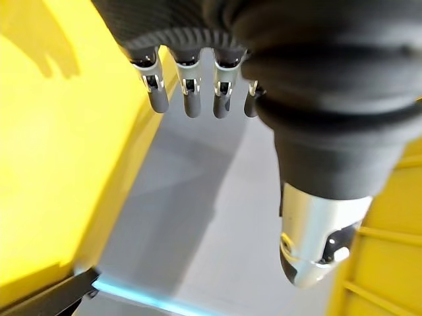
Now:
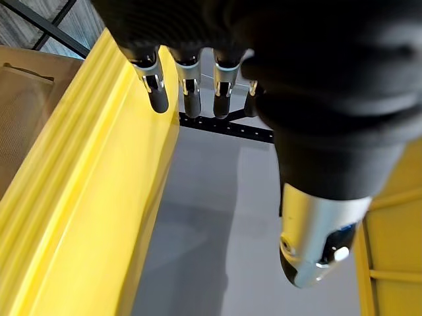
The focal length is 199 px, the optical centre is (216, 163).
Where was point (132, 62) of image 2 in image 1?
on the gripper
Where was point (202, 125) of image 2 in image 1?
hidden
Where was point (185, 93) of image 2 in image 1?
on the gripper
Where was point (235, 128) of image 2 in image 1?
hidden
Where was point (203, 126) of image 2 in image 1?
hidden
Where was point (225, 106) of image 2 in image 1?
on the gripper
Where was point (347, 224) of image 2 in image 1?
on the gripper
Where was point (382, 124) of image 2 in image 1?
on the gripper
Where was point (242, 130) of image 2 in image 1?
hidden
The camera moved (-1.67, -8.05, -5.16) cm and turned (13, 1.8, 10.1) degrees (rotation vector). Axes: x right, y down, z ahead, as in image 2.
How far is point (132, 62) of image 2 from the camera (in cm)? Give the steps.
Match in image 1: it moves with the camera, so can't triangulate
Estimated depth ~ 11.8 cm
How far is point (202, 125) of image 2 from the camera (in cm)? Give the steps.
Match in image 1: hidden, so can't triangulate
Estimated depth ~ 74.1 cm
